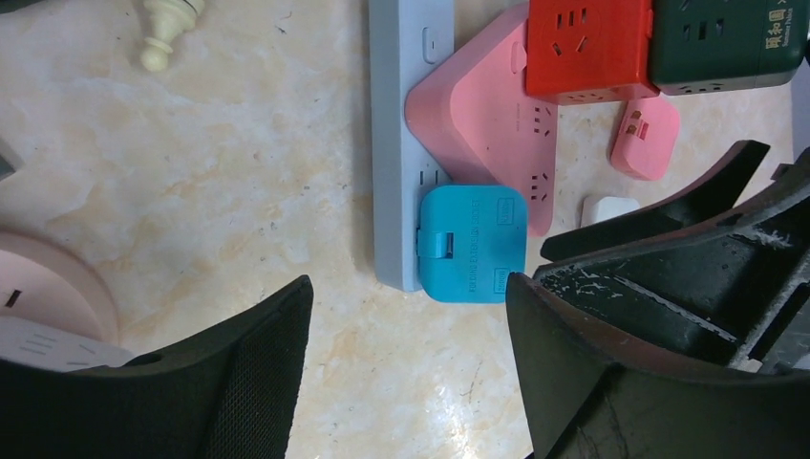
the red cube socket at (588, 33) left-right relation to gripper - Right.
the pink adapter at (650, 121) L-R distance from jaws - 196 mm right.
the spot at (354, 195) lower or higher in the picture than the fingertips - Higher.
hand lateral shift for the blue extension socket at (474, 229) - 33 mm right.
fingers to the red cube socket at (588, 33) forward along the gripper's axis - 131 mm.
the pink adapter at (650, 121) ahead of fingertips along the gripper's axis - 203 mm.
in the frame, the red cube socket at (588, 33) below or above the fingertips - Above.
